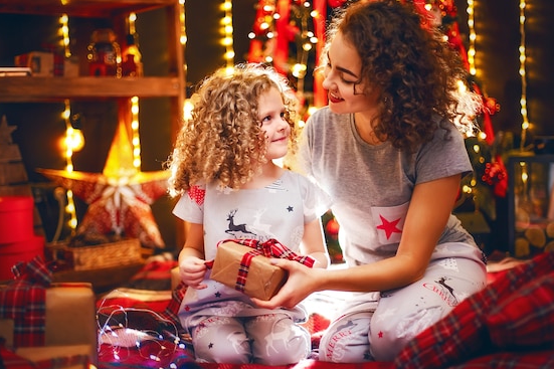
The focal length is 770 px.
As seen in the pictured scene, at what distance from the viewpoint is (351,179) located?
85.1 inches

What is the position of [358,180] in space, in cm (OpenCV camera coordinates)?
(23, -1, 214)

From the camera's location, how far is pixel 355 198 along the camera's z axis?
2.15 meters

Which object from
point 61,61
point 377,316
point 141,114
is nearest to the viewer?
point 377,316

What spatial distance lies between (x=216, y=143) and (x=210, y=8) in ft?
6.89

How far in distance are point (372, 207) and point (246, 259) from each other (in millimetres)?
462

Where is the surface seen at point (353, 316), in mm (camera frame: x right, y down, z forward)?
(209, 360, 2093)

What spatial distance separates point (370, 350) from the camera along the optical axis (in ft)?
6.46

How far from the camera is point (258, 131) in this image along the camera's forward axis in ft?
6.70

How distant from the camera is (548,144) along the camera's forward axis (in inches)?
147

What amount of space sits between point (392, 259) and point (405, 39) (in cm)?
58

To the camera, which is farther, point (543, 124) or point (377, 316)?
point (543, 124)

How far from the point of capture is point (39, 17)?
361 centimetres

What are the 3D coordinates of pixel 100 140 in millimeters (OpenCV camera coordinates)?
(-881, -220, 3815)

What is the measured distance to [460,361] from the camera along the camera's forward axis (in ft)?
5.21

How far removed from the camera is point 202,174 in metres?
2.12

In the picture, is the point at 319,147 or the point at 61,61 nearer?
the point at 319,147

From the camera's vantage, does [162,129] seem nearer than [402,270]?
No

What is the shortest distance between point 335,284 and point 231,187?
0.40 metres

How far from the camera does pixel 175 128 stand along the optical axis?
135 inches

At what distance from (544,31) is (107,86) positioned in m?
2.40

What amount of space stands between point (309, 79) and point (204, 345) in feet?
6.34

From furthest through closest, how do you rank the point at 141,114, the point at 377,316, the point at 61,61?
the point at 141,114, the point at 61,61, the point at 377,316
